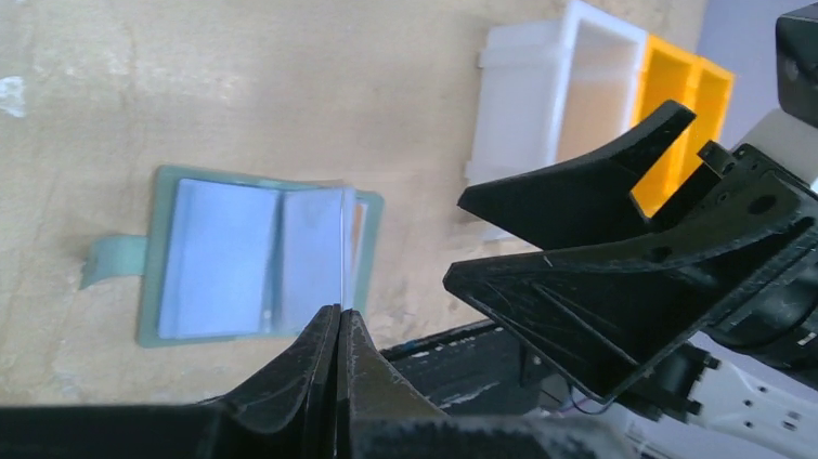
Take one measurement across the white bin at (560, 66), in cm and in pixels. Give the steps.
Physical span ≈ 13.4 cm
Edges: (481, 86), (633, 107)
Apparent span = √((633 - 481)² + (107 - 86)²) = 153 px
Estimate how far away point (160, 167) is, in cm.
24.9
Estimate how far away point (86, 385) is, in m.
0.251
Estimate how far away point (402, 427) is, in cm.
3.3
